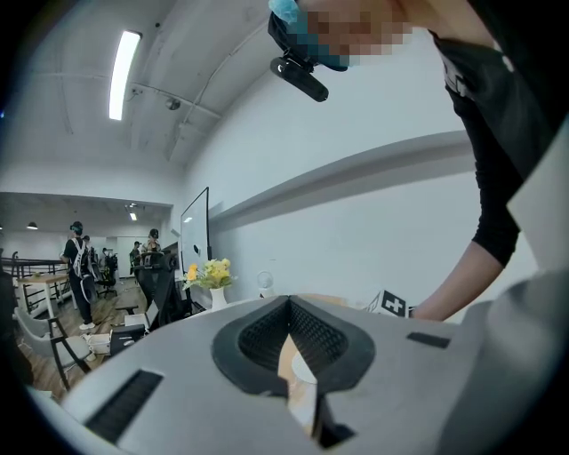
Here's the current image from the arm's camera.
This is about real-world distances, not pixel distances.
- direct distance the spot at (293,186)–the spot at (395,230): 25.8 in
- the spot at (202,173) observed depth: 66.5 in
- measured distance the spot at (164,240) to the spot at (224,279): 180.7 in
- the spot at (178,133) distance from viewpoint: 64.5 in
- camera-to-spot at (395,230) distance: 22.6 in
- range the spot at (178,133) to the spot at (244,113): 60.1 in
